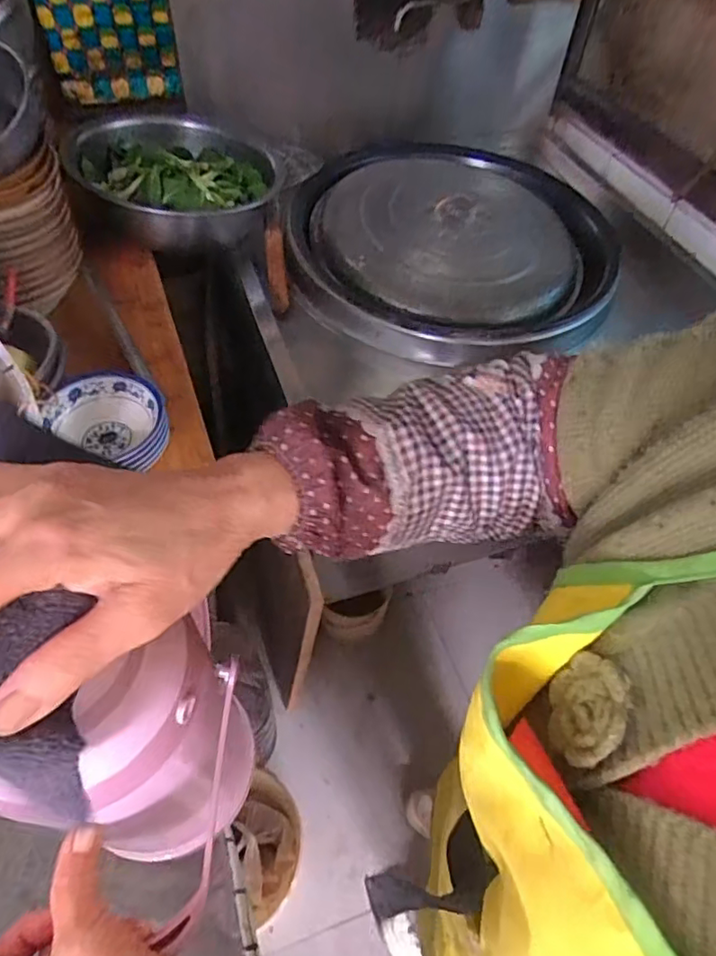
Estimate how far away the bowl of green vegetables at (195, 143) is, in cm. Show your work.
Opposite edges: (62, 140), (262, 220)
Actual size ≈ 40.1 cm
Size in pixels = sqrt((262 - 62)^2 + (220 - 140)^2) = 215 px
Focal length ≈ 580 px
Distance from the camera = focal length * actual size / size in pixels = 580 * 40.1 / 215 = 108.2 cm
